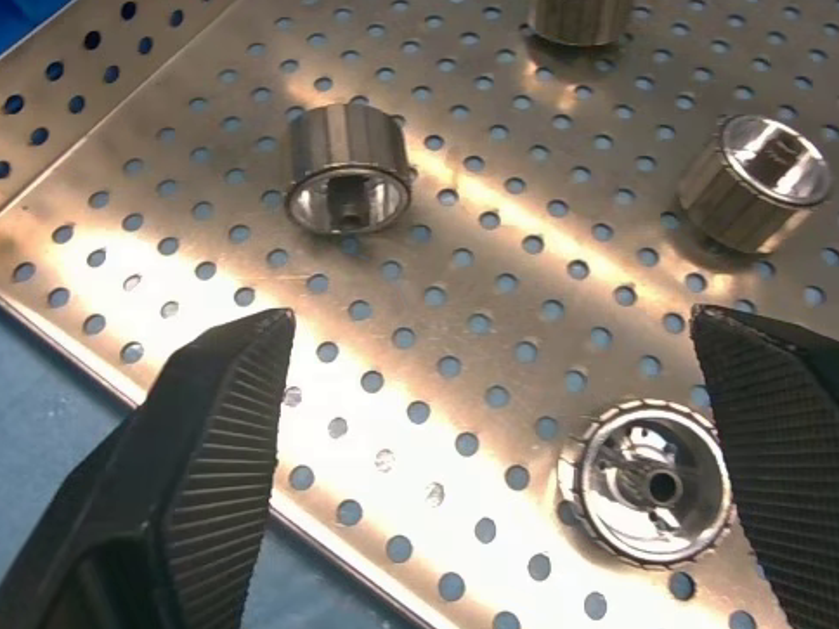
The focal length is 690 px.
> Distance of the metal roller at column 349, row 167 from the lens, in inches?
7.2 in
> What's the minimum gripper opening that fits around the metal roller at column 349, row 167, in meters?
0.032 m
